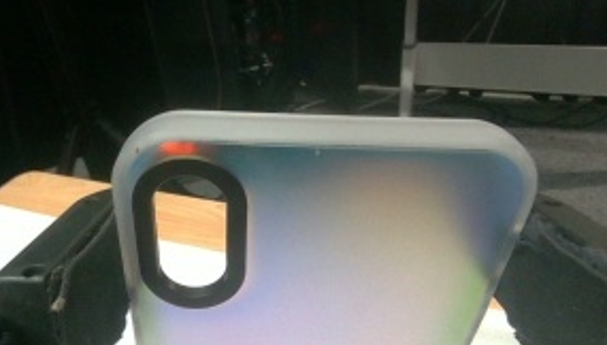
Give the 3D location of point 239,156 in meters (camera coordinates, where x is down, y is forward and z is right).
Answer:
(-0.002, 0.068, -0.009)

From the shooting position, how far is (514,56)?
5.091 ft

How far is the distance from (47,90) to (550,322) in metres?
1.625

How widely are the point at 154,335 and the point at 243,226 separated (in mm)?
30

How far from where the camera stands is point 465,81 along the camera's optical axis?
5.402 feet

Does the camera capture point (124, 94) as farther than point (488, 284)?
Yes

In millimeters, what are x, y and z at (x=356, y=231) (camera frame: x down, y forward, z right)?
(10, 76, 8)

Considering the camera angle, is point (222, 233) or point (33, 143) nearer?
point (222, 233)

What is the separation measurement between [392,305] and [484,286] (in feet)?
0.053

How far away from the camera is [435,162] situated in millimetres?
71

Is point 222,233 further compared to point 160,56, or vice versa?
point 160,56

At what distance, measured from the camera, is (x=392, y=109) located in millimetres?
2006

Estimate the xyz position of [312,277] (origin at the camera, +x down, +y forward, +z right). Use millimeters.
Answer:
(18, 79, 1)

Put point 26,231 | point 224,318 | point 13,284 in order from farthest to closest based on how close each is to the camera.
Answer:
1. point 26,231
2. point 224,318
3. point 13,284

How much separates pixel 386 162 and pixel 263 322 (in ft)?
0.121

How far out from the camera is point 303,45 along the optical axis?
2046 mm

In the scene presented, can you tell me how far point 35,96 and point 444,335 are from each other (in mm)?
1577

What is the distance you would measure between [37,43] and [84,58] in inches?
5.75

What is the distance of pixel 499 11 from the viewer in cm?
165.2

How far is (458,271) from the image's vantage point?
0.082m

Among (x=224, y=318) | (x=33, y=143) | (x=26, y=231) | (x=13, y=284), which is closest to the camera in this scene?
(x=13, y=284)

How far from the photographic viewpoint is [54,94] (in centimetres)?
145.9

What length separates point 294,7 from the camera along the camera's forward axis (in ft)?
6.483
